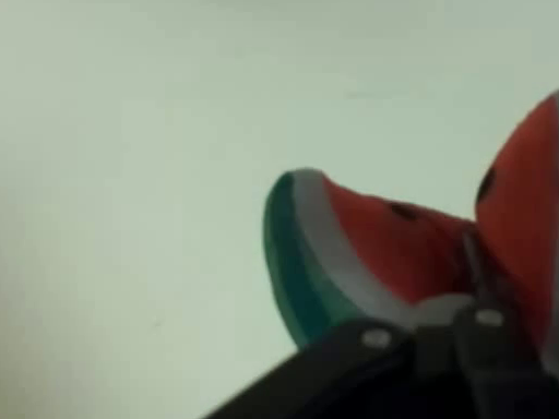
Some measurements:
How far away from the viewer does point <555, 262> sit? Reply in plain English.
The depth is 13.9 centimetres.

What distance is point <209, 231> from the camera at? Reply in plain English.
37.3 centimetres, roughly.

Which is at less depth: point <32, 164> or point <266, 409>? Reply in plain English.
Point <266, 409> is nearer.

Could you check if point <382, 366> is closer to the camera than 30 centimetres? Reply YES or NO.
YES

